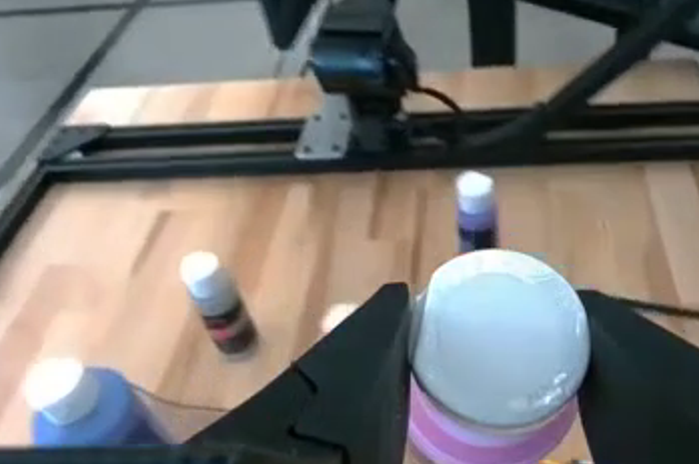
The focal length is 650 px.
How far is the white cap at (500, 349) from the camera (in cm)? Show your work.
Actual size ≈ 2.5 cm
Endpoints: (485, 425), (521, 255)
Apparent size = √((521 - 485)² + (425 - 255)²) = 174 px
Distance from the camera = focal length × actual size / apparent size = 650 × 2.5 / 174 = 9.3 cm
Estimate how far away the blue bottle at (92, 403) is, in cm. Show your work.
Actual size ≈ 5.6 cm
Endpoints: (29, 403), (143, 403)
Apparent size = 143 - 29 = 114 px
Distance from the camera = focal length × actual size / apparent size = 650 × 5.6 / 114 = 31.9 cm
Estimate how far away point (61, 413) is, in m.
0.318
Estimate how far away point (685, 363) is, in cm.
7.7
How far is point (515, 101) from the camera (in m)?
0.726
